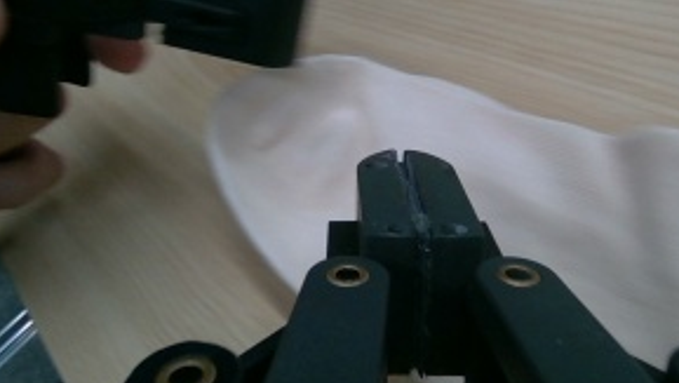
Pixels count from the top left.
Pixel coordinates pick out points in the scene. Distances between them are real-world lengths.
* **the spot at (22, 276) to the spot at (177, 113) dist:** 9.0 centimeters.
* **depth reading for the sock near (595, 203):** 14.2 centimeters.
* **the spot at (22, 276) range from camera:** 20.7 centimeters.
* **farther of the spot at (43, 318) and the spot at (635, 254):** The spot at (43, 318).
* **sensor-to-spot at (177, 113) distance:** 23.7 centimeters.
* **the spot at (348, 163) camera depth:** 17.5 centimeters.
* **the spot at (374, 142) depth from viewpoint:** 17.6 centimeters.
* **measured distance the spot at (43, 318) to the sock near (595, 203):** 18.9 centimeters.
